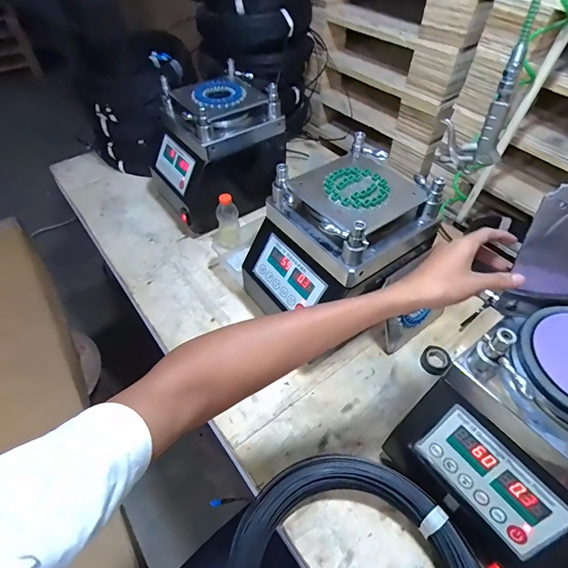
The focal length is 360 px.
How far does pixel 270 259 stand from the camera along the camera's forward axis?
0.660 metres

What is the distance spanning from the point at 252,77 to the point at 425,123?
48.9 centimetres

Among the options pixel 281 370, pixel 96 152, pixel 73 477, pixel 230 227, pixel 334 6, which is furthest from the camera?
pixel 96 152

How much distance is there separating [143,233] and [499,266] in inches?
32.06

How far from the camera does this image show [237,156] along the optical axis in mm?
983

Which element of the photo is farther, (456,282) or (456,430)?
(456,430)

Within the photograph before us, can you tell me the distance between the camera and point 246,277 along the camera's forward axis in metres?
0.741

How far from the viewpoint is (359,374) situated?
2.214 ft

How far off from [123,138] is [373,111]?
2.472ft

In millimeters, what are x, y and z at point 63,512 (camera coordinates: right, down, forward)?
(-127, 131, 206)

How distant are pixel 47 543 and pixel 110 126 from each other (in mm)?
1041

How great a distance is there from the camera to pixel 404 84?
1035 millimetres

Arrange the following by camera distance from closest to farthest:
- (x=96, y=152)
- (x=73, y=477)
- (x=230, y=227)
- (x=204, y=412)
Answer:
(x=73, y=477) < (x=204, y=412) < (x=230, y=227) < (x=96, y=152)

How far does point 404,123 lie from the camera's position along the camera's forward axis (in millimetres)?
1055

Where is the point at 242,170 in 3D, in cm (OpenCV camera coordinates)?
(-11.9, -32.4, 102.4)

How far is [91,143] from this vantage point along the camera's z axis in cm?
114.9

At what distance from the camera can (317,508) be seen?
535 millimetres

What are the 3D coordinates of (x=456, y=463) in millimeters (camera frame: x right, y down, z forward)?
(216, 224, 448)

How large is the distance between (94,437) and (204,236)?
0.716 m

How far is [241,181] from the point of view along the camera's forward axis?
3.439ft

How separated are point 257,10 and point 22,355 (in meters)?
1.107

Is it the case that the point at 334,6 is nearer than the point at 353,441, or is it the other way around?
the point at 353,441

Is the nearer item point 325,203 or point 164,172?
point 325,203
